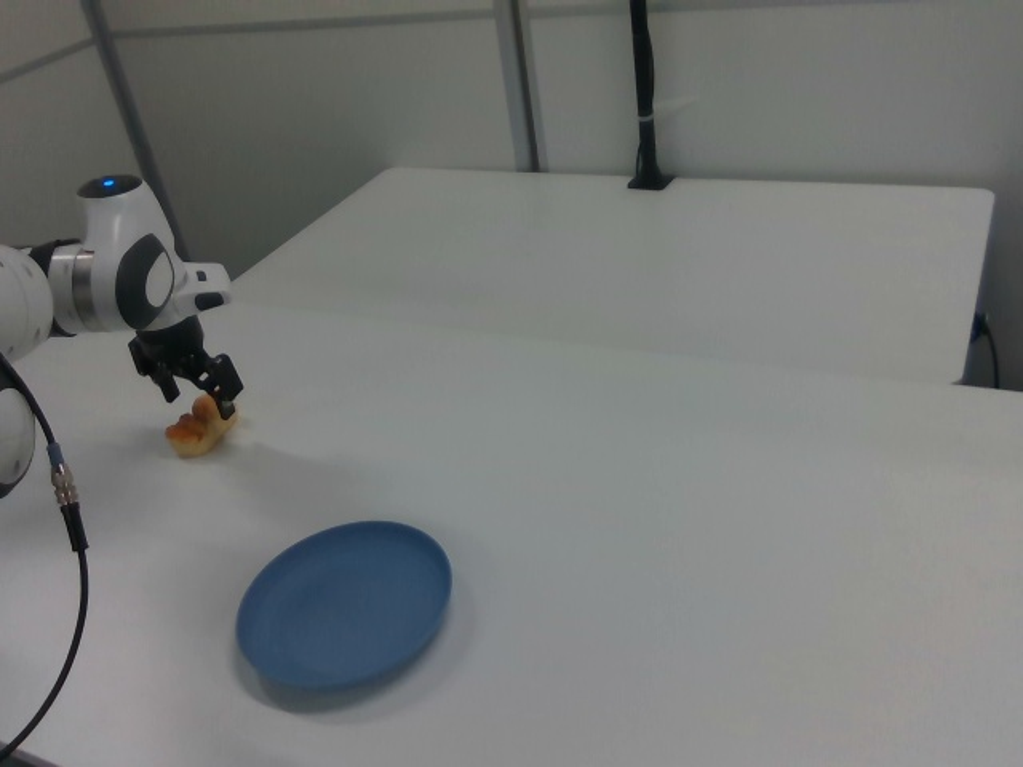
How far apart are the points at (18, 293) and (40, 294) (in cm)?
3.1
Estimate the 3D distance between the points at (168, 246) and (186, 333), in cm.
12.1
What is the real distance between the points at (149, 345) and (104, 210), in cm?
20.3
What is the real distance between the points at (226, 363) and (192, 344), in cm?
4.7
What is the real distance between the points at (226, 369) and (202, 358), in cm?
3.3
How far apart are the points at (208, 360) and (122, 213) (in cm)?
23.6
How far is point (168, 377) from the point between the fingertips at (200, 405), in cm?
5.5
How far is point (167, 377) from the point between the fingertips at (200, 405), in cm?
5.7
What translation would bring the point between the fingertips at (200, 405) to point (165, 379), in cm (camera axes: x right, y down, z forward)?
-4.4, -3.5, -1.1
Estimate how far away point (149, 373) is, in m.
1.297
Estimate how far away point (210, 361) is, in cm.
122.2
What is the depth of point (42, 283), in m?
0.830
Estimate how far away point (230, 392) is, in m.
1.249
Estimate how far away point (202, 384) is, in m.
1.244
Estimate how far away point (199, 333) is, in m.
1.219
